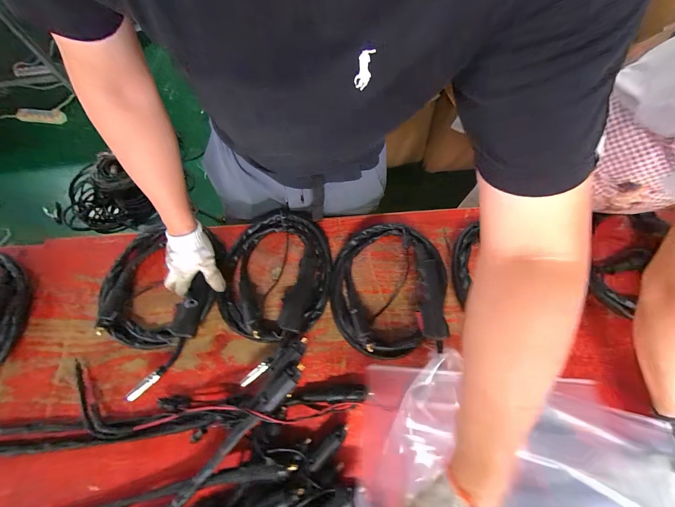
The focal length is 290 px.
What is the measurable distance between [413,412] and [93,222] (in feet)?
5.91

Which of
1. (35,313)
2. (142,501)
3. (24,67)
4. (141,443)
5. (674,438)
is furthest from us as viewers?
(24,67)

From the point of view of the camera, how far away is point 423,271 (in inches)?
23.41

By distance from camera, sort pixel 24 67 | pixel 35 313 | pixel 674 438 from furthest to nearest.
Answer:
1. pixel 24 67
2. pixel 35 313
3. pixel 674 438

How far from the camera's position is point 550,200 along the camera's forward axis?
0.812 ft

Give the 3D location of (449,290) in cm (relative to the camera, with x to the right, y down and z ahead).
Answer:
(23.8, 7.9, 61.6)

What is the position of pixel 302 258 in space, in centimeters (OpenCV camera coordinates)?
(-7.7, 1.2, 63.5)

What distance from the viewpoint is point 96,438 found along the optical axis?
1.656 feet

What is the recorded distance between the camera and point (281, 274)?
24.44 inches

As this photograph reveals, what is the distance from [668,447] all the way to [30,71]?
3125mm

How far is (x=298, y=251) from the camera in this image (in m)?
0.64

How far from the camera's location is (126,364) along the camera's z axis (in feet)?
1.88

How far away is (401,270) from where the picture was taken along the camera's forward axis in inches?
24.89

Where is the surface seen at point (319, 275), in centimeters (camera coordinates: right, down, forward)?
(-3.9, 4.7, 62.5)

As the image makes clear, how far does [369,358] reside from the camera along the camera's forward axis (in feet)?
1.86

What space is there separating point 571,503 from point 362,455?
1.045 ft

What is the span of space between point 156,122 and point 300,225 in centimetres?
31.8

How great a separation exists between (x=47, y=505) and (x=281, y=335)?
0.46 meters

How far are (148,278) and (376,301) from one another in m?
0.50

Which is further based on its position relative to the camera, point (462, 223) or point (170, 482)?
point (462, 223)

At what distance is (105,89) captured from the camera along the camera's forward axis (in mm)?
365
